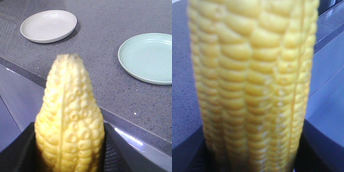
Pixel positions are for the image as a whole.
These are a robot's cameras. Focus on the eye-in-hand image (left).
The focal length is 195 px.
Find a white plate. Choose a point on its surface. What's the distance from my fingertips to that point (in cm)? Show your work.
Where the fingertips would meet: at (70, 136), depth ≈ 12.0 cm
White plate: at (49, 25), depth ≈ 73.7 cm
Forward = object depth - fingertip depth = 73.7 - 12.0 = 61.7 cm
Right of the fingertips ≈ -8.1 cm
Down from the fingertips ≈ -26.5 cm
Distance = √(forward² + right² + down²) = √(61.7² + (-8.1)² + (-26.5)²) = 67.6 cm
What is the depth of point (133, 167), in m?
0.073
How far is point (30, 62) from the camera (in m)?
0.608
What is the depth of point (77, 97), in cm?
9.1
